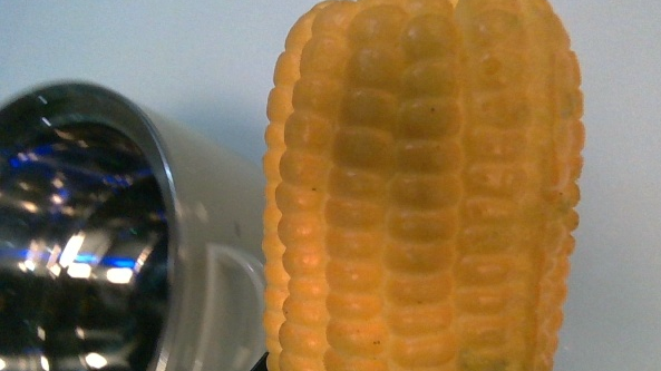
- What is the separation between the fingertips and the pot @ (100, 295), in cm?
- Approx. 30.1 centimetres
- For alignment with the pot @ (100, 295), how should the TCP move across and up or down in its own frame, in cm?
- 19.8 centimetres left; 13.4 centimetres down
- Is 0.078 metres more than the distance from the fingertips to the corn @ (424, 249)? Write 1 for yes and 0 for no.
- 1
